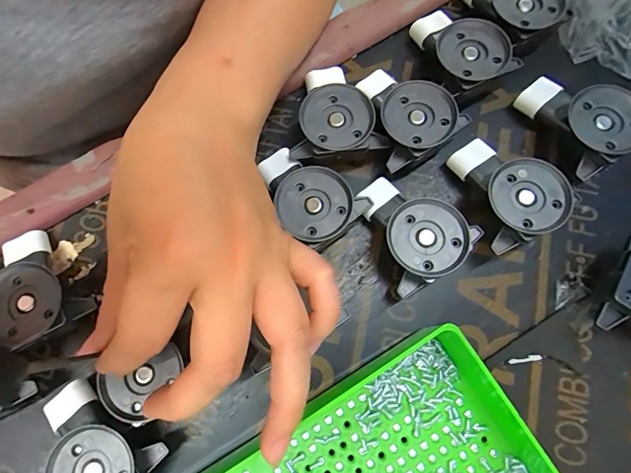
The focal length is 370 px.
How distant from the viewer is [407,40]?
0.848 feet

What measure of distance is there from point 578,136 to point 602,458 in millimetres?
175

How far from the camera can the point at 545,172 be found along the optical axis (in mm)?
209

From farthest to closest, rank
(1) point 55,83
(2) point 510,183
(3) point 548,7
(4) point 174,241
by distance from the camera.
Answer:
(3) point 548,7 > (2) point 510,183 > (1) point 55,83 > (4) point 174,241

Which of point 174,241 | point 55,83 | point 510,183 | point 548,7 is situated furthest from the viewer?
point 548,7

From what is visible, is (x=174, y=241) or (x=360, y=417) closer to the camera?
(x=174, y=241)

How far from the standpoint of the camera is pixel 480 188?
0.229m

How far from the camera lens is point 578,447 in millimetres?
209

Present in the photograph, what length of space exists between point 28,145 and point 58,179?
0.097 ft

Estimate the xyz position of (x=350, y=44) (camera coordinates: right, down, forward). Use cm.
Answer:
(2.2, -12.8, 25.1)

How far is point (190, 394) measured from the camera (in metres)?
0.136

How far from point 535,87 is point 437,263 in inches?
5.47

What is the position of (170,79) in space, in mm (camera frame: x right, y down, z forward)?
(-68, -73, 169)

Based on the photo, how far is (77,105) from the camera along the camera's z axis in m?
0.208

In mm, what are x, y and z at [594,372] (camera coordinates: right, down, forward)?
(154, 76, 219)

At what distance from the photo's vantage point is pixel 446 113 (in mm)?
219

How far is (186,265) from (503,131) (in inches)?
8.58

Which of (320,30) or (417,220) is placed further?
(320,30)

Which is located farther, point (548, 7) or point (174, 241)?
point (548, 7)

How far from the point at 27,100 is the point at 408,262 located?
212 mm

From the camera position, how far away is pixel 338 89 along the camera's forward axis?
0.219 meters

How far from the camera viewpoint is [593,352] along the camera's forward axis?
8.68 inches

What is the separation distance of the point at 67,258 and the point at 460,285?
0.782 ft
